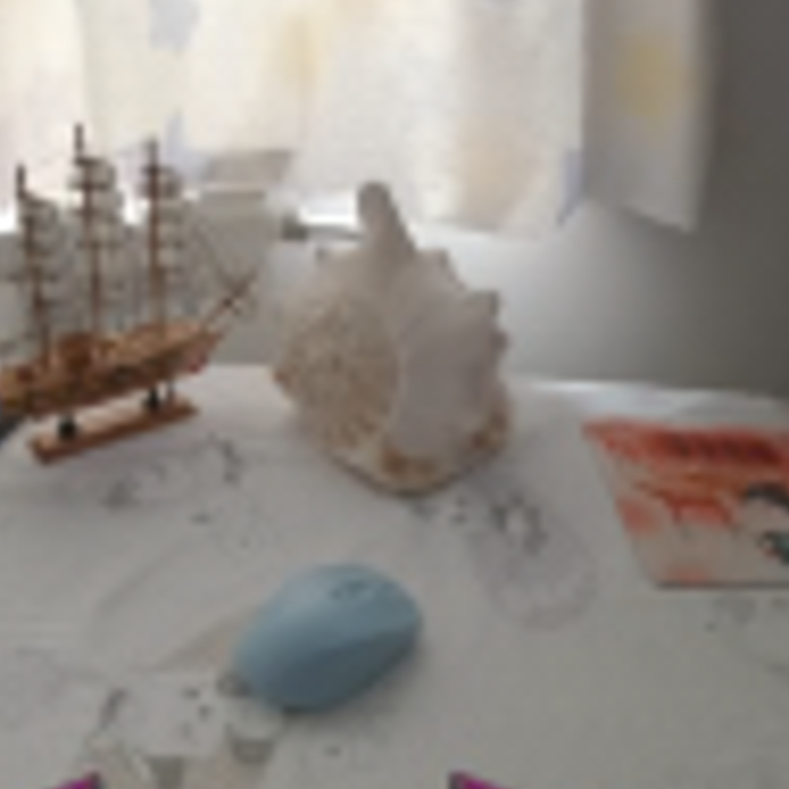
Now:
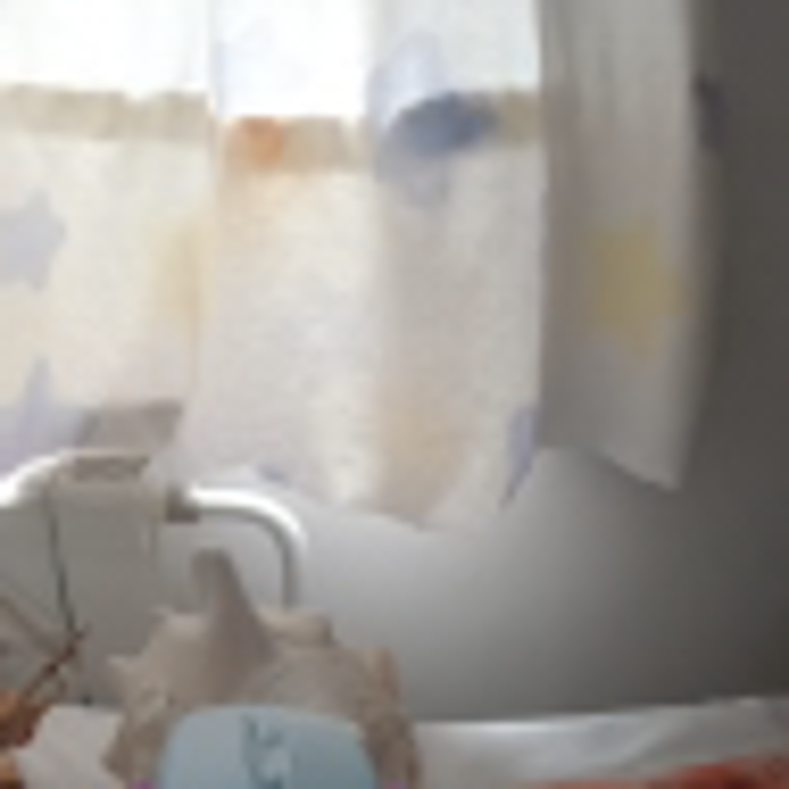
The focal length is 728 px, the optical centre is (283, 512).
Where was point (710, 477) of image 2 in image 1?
[719, 238]
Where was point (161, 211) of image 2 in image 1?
[278, 1]
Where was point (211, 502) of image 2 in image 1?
[318, 223]
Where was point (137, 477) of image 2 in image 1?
[259, 202]
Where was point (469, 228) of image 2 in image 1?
[531, 13]
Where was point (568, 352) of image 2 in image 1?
[603, 124]
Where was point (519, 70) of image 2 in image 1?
out of view
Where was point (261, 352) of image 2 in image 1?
[369, 99]
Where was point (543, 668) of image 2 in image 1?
hidden
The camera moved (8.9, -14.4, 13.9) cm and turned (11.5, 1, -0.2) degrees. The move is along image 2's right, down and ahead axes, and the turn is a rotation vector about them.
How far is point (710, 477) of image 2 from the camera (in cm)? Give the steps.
Match in image 1: (719, 238)
Lens distortion: too large to triangulate
Depth by eye: about 63.4 cm
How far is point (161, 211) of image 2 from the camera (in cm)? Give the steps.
Match in image 1: (278, 1)
Lens distortion: too large to triangulate
Depth by eye: about 58.0 cm
